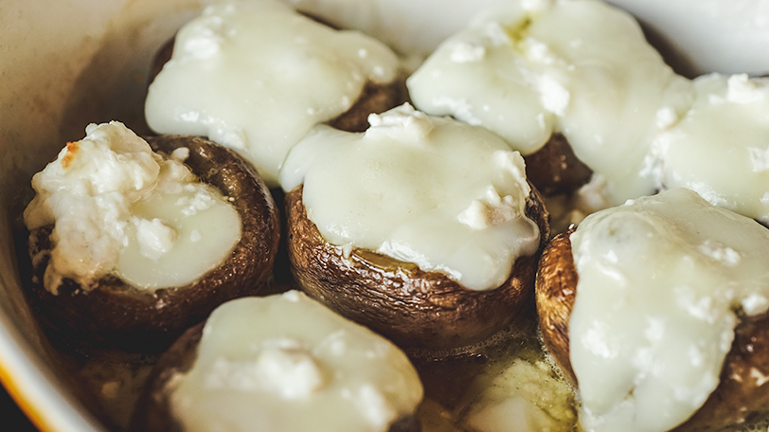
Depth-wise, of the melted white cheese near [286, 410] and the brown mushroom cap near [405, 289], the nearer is the melted white cheese.
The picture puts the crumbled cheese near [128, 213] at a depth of 18 centimeters.
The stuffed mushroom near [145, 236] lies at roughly 18 centimeters from the camera.
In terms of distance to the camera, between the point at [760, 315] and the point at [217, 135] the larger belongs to the point at [217, 135].
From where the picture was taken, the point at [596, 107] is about 21 centimeters away.
